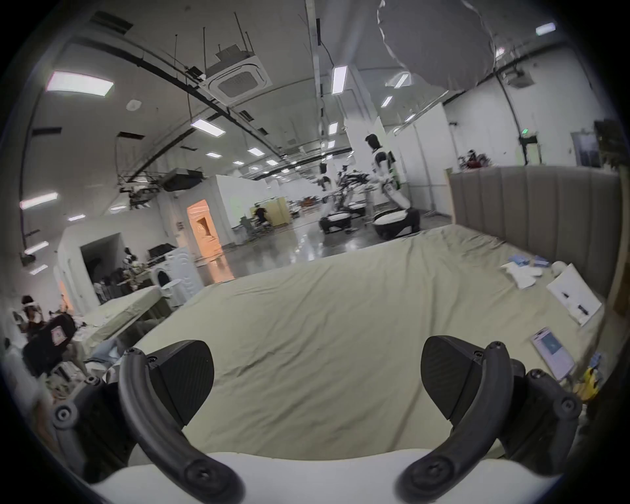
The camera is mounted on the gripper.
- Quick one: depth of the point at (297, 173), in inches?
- 305.1 in
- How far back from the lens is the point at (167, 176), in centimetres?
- 488.6 cm
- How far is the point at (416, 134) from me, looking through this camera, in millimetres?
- 2625 mm
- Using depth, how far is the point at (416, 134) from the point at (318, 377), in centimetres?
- 379.6 cm
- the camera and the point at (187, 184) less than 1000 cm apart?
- yep
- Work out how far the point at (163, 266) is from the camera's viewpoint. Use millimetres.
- 2158 mm
